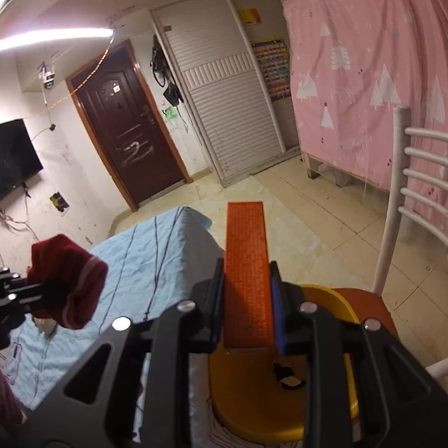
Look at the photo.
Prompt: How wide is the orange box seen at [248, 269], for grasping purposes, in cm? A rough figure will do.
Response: 2cm

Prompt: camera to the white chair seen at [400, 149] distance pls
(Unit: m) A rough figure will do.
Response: 0.26m

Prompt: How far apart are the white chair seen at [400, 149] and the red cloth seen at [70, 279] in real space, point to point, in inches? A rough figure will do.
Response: 17in

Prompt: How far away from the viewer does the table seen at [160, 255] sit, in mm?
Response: 283mm

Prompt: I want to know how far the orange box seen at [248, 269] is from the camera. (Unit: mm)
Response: 107mm

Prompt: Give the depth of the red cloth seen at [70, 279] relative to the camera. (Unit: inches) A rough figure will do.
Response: 4in

